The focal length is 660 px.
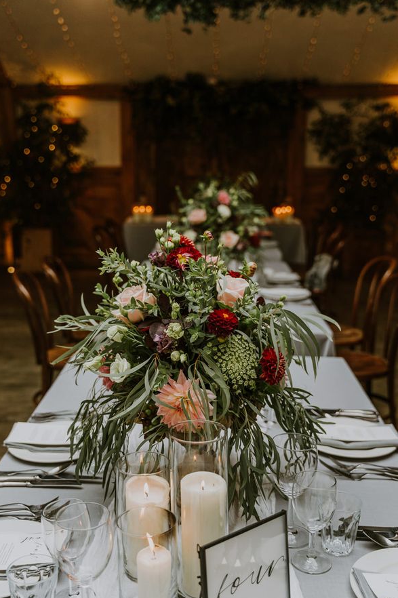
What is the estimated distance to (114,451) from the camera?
130cm

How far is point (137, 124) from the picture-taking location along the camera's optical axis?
8945 millimetres

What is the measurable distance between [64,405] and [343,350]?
203 cm

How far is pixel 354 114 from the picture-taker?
8.73 meters

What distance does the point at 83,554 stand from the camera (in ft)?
3.24

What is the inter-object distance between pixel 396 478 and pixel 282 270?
3.23 meters

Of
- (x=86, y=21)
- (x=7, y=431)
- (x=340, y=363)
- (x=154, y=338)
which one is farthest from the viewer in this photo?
(x=86, y=21)

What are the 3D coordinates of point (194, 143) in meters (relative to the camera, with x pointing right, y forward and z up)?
(-0.06, 9.10, 2.13)

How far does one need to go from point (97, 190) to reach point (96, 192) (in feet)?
0.11

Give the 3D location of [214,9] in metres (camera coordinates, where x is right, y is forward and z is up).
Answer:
(0.11, 4.87, 2.11)

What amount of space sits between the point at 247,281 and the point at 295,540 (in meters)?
0.54

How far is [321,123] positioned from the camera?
341 inches

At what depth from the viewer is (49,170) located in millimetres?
8269

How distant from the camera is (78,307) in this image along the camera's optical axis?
6536 mm

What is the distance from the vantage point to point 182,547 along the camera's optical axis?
3.49 feet

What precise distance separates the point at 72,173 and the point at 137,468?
25.7 feet

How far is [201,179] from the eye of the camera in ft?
28.8

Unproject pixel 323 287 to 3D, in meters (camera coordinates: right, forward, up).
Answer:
(0.93, 5.00, 0.08)

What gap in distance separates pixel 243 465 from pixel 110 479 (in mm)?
362

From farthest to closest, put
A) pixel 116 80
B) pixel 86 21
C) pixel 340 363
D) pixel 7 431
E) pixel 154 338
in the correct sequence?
pixel 116 80 > pixel 86 21 > pixel 7 431 > pixel 340 363 > pixel 154 338

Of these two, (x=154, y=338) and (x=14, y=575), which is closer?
(x=14, y=575)

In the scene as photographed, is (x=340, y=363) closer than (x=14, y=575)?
No
